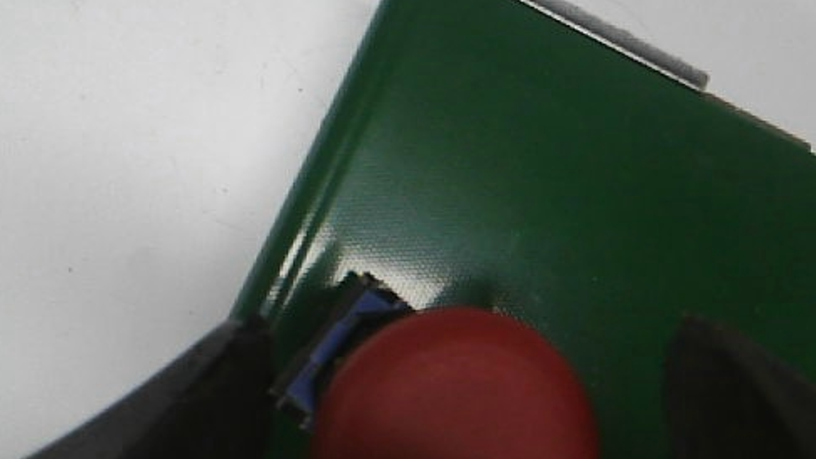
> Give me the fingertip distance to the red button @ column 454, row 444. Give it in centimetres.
My estimate: 0.3 centimetres.
